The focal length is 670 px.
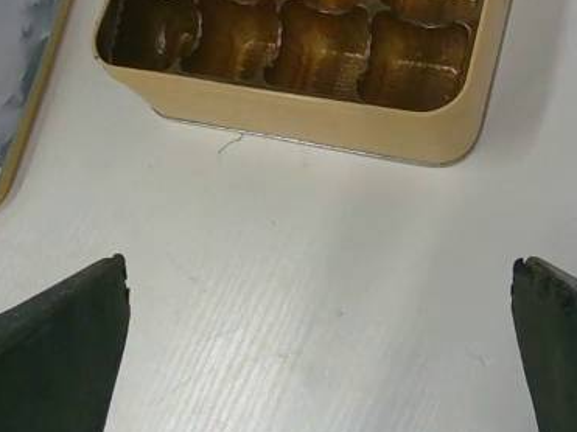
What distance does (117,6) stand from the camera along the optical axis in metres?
0.33

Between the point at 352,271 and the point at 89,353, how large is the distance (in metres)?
0.20

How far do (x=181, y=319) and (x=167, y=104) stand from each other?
0.353ft

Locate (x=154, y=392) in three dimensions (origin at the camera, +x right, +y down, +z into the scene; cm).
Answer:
(-6.3, 8.3, 32.5)

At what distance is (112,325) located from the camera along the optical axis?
139 millimetres

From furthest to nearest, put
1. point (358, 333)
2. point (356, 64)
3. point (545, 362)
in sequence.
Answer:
point (356, 64) > point (358, 333) > point (545, 362)

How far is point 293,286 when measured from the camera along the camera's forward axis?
31.8cm

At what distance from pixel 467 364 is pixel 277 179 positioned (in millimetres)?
126

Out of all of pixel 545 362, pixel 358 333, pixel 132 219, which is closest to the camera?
pixel 545 362

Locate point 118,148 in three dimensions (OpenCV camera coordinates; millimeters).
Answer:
(-91, -37, 368)

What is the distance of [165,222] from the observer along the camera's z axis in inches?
13.68

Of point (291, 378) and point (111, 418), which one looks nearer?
point (291, 378)

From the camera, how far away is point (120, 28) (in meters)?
0.32

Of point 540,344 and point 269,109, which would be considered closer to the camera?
point 540,344

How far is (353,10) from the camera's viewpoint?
0.945 ft

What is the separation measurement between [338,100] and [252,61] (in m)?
0.08

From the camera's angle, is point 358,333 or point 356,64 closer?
point 358,333

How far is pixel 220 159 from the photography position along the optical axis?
34.8 centimetres

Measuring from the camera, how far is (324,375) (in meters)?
0.30

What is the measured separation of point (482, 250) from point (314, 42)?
12.7 centimetres

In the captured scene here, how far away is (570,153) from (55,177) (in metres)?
0.27

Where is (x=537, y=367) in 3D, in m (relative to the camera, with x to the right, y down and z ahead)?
(0.049, 0.030, 0.129)

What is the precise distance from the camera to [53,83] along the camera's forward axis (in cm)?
39.4
